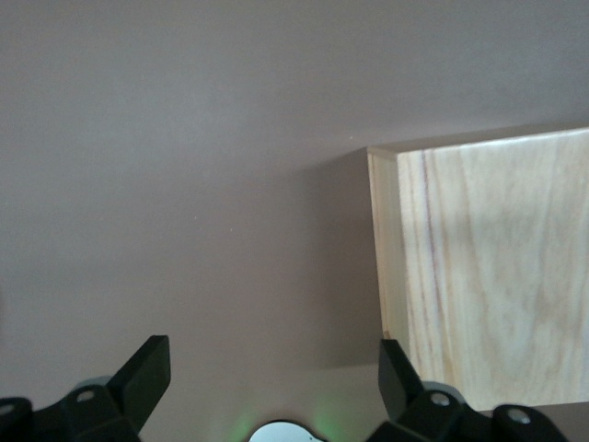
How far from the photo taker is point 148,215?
2.078ft

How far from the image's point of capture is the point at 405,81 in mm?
564

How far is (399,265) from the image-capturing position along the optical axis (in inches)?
17.62

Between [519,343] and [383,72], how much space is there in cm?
42.9

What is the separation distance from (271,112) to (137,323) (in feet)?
1.55

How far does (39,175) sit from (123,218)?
163 mm

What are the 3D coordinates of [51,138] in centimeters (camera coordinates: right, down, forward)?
(-42.1, -14.8, 60.6)

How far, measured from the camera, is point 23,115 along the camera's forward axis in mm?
598

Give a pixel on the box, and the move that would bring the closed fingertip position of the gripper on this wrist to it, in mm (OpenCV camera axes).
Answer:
(488,266), offset (232, -14, 247)

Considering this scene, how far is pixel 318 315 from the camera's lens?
66.9 cm

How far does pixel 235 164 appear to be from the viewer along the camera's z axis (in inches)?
23.86

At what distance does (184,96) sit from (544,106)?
581mm

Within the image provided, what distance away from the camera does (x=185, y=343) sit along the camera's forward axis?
0.69 meters

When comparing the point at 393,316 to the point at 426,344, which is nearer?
the point at 426,344

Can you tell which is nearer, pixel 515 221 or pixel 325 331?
pixel 515 221

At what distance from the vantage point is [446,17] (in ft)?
1.77

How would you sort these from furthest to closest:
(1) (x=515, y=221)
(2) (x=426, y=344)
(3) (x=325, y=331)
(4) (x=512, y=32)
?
(3) (x=325, y=331) > (4) (x=512, y=32) > (2) (x=426, y=344) > (1) (x=515, y=221)

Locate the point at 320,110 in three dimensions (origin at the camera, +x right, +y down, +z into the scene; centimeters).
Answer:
(3.8, -18.7, 57.9)
